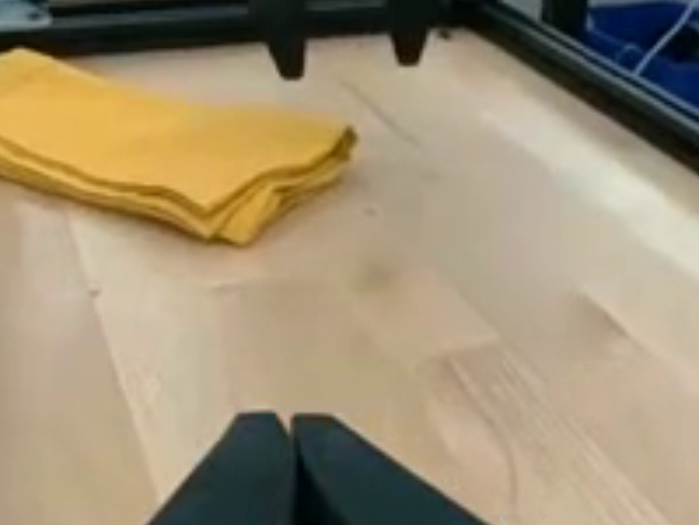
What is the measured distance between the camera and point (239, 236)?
460 mm

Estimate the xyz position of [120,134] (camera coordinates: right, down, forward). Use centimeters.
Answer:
(-10.7, -5.9, 51.8)

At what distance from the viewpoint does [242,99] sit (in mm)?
606

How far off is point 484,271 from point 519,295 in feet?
0.07

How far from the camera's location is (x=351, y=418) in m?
0.36

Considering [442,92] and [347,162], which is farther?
[442,92]

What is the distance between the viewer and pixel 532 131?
587mm

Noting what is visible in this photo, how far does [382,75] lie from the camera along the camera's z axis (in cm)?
65.2

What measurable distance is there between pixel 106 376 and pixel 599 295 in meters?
0.19

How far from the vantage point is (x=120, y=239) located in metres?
0.46

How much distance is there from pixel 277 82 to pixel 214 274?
0.22 m

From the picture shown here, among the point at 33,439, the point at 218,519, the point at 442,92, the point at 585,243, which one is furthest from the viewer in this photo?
the point at 442,92

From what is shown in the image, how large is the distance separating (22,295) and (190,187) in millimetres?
90

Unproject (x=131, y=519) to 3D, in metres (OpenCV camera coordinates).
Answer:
(-0.061, 0.071, 0.305)

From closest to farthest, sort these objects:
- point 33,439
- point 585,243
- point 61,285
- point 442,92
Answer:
point 33,439
point 61,285
point 585,243
point 442,92

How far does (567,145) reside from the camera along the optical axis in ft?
1.87

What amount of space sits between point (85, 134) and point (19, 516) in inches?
9.92

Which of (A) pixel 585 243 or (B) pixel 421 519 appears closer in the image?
(B) pixel 421 519

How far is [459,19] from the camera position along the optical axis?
73.4 centimetres

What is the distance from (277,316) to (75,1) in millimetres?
375

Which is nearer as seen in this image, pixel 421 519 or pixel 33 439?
pixel 421 519

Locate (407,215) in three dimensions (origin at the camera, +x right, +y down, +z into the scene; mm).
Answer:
(22, -20, 494)

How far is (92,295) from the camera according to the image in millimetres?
419
